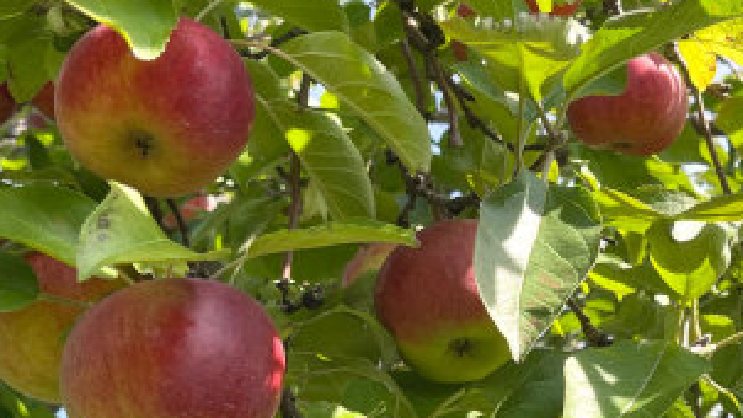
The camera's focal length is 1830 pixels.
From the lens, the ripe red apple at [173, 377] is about 0.695 m away.
